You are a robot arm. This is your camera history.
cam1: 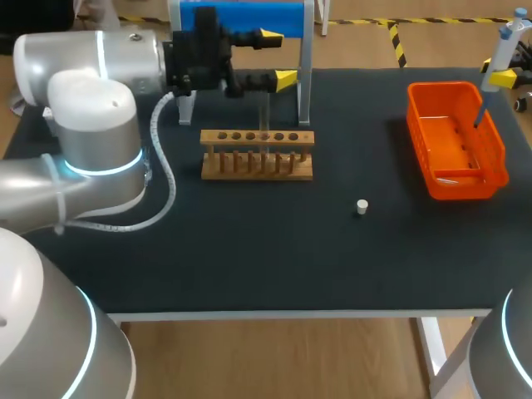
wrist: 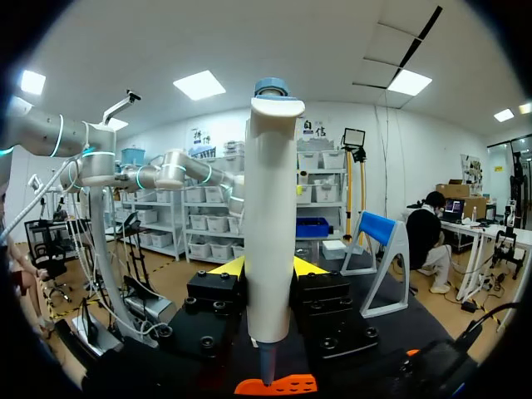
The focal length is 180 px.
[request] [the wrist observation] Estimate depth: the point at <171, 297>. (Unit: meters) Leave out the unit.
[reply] 1.43
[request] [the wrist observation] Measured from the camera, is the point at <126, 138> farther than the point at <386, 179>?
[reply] Yes.
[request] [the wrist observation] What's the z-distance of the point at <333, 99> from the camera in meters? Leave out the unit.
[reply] 2.50
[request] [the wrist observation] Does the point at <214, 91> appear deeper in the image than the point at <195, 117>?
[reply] No.
